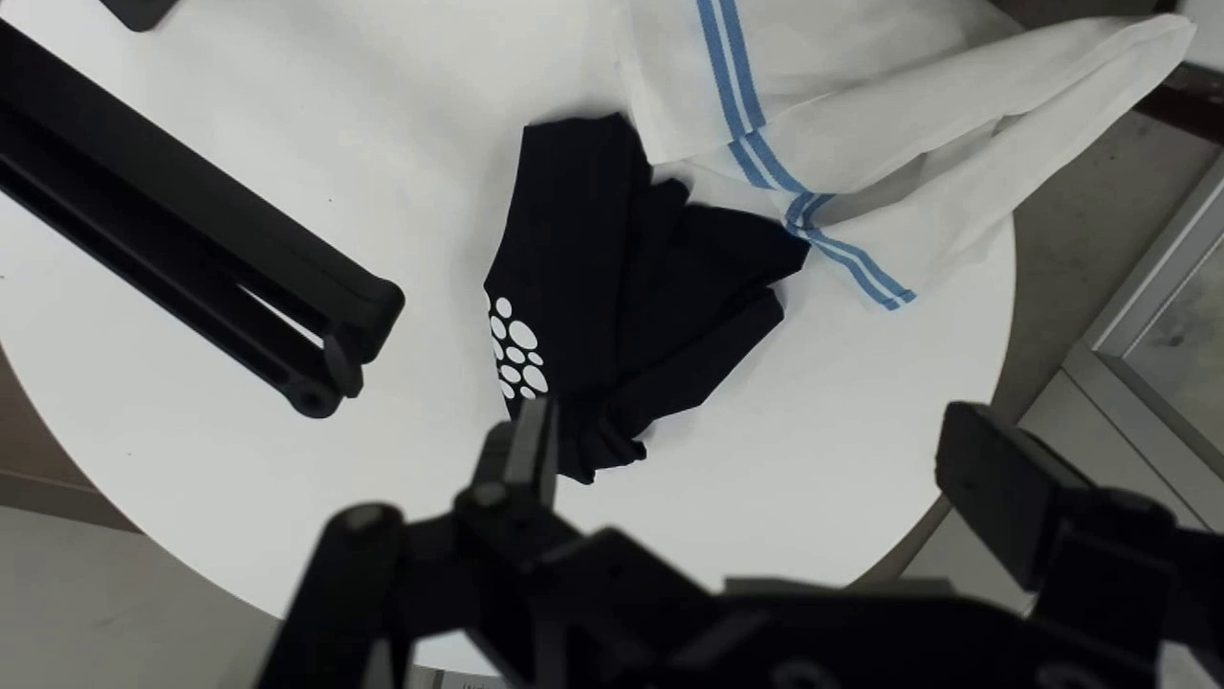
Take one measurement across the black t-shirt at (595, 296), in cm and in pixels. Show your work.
True size ≈ 21.9 cm
Edges: (504, 234), (720, 383)
Apparent size = √((720 - 504)² + (383 - 234)²) = 262 px
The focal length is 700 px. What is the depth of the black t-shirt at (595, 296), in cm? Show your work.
Depth = focal length × true size / apparent size = 700 × 21.9 / 262 = 58.5 cm
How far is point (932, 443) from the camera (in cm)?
65.7
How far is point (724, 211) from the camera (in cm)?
54.8
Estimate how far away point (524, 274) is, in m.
0.568
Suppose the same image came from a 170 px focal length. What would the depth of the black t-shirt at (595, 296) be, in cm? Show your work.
Depth = focal length × true size / apparent size = 170 × 21.9 / 262 = 14.2 cm
